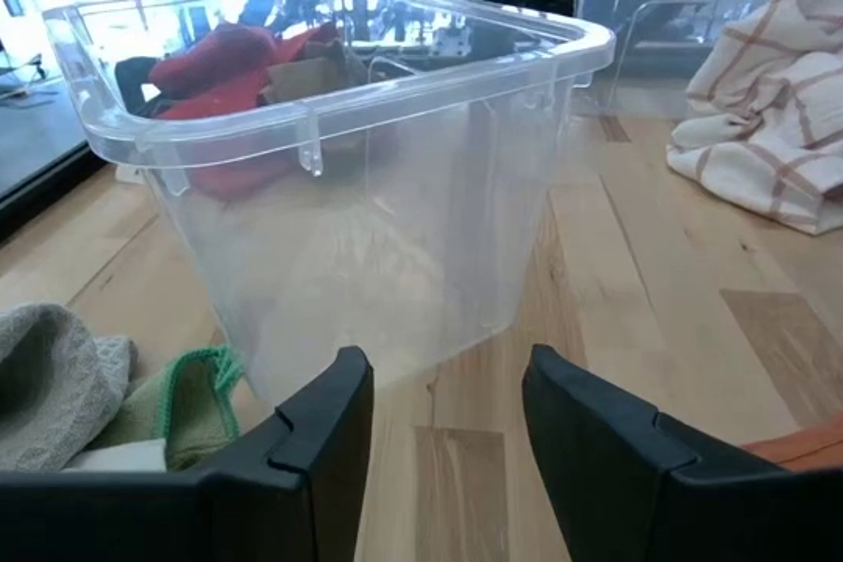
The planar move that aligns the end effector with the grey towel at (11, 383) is 15.9 centimeters left and 4.5 centimeters down.
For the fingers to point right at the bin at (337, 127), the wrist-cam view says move up.
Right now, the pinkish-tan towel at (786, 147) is 42.1 centimeters from the gripper tips.
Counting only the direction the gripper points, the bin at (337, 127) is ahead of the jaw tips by 4.1 centimeters.
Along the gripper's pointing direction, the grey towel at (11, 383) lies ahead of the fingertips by 7.1 centimeters.
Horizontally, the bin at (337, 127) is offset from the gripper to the left.
